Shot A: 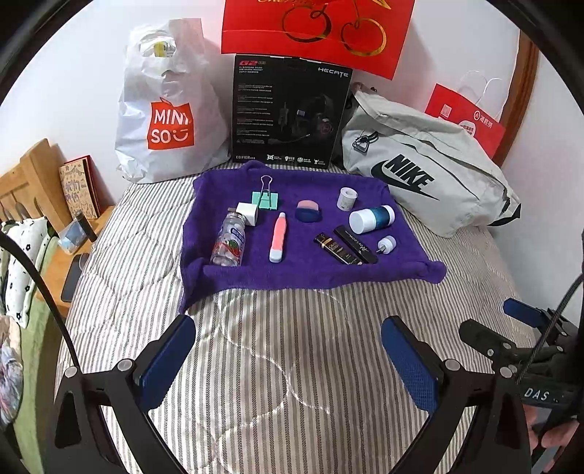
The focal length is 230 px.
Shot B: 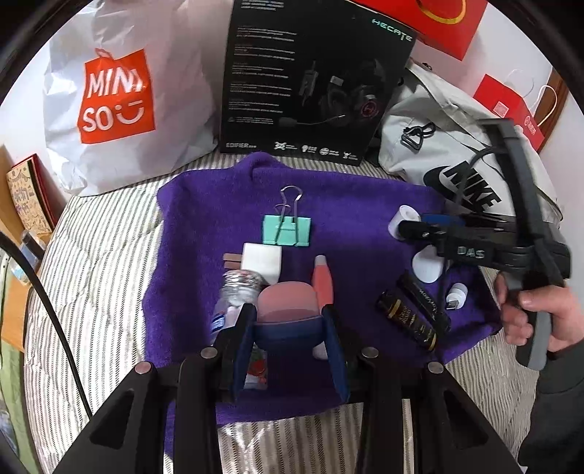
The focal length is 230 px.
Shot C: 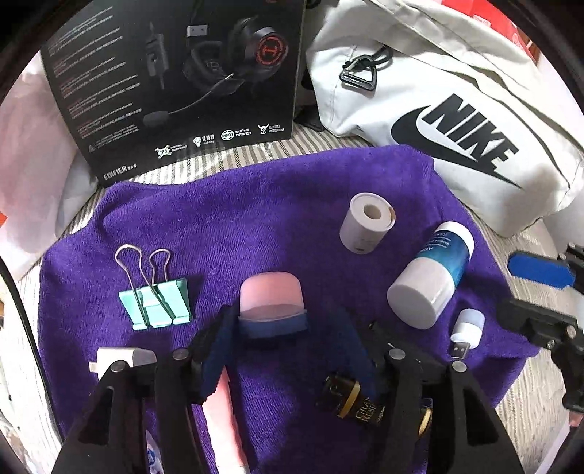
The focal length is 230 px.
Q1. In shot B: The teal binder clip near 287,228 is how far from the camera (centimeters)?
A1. 19.8 centimeters

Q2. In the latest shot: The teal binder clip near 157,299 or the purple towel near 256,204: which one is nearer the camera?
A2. the teal binder clip

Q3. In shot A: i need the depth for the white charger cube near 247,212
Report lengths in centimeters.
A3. 30.9 centimeters

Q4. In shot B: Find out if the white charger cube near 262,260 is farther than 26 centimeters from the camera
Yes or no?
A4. no

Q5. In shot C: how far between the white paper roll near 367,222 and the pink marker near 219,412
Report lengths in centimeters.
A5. 13.1 centimeters

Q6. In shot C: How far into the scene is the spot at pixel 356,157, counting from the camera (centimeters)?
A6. 15.0 centimeters

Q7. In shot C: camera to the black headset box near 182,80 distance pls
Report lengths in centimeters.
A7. 11.9 centimeters

